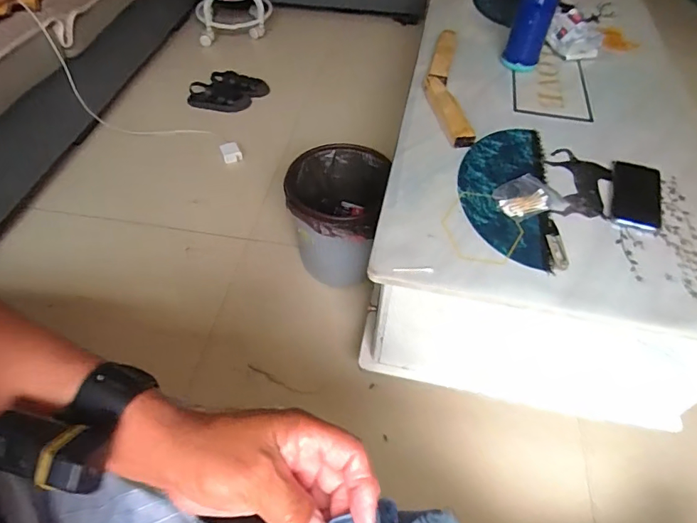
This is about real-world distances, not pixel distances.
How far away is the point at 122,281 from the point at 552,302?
3.273 ft

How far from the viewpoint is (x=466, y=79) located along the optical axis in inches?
40.31

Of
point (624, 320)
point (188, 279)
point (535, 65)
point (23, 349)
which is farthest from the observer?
point (188, 279)

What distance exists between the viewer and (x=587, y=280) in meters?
0.670

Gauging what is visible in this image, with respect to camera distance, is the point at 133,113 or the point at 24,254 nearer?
the point at 24,254

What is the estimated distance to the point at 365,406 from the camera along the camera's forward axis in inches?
37.48

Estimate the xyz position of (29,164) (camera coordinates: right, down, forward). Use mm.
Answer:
(-819, -249, 1179)

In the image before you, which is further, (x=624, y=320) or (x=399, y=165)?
(x=399, y=165)

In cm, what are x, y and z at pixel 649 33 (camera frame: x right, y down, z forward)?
(81.3, -61.7, 124.0)

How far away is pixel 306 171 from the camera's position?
108.6cm

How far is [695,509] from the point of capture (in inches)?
33.42

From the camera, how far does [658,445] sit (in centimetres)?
90.7

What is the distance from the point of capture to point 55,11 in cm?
123.1

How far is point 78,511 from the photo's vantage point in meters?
0.376

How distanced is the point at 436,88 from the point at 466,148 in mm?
179

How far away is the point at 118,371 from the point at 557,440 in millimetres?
881

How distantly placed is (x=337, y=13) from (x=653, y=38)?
4.378ft

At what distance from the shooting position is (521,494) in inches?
35.92

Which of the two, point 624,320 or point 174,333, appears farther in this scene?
point 174,333

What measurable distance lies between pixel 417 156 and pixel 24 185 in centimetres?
102.8

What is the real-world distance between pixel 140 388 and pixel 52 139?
1.171m

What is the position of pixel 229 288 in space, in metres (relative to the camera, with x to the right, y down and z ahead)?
(-0.304, 0.068, 1.173)

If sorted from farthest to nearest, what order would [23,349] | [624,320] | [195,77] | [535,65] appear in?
[195,77] → [535,65] → [624,320] → [23,349]
